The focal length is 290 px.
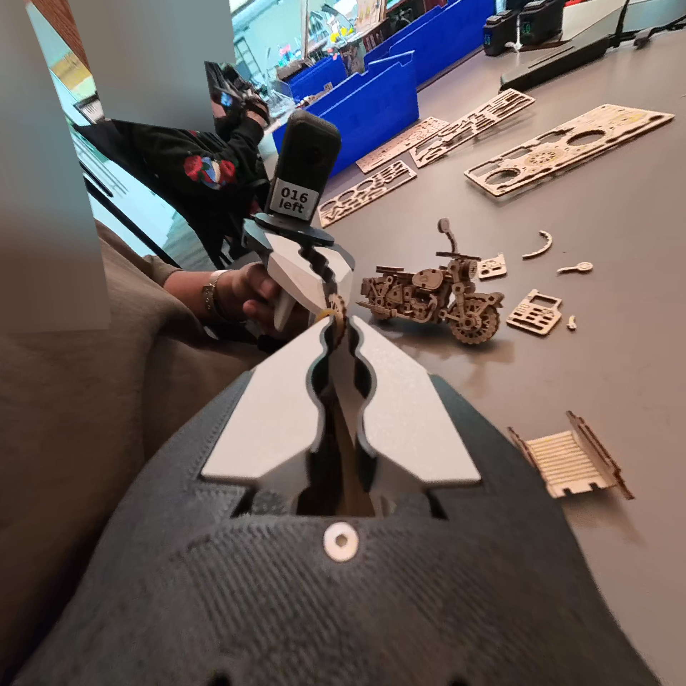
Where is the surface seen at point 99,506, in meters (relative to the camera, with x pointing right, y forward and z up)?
(-0.122, 0.144, -0.082)

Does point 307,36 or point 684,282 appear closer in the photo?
point 684,282

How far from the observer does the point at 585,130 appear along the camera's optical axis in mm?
318

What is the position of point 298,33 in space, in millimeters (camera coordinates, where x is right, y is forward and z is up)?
(-652, 4216, 4530)

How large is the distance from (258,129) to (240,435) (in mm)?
1256

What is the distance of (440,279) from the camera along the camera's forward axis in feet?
0.72

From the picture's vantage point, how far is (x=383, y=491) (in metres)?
0.07

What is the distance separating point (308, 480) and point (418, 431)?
0.03 m

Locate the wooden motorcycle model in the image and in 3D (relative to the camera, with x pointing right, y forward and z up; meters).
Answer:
(427, 293), at (0.068, 0.232, 0.040)

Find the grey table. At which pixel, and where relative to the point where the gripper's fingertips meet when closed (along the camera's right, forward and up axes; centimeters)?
[556,371], offset (13.6, 3.1, -3.3)

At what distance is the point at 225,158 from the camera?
93.0cm

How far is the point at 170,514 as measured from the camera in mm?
57

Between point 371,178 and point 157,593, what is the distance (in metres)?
0.58

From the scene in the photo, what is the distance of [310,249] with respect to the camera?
0.23 m

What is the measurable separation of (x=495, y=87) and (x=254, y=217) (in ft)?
1.85

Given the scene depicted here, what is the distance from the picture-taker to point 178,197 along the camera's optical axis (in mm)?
1051

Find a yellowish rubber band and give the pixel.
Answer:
(322, 314)

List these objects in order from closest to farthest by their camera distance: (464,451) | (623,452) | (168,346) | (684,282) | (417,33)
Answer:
(464,451) < (623,452) < (684,282) < (168,346) < (417,33)

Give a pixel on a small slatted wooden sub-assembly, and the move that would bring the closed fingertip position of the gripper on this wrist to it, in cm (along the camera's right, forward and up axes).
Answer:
[568,456], offset (11.3, -0.8, -7.2)

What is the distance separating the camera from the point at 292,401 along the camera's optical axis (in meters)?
0.08

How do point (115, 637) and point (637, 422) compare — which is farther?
point (637, 422)
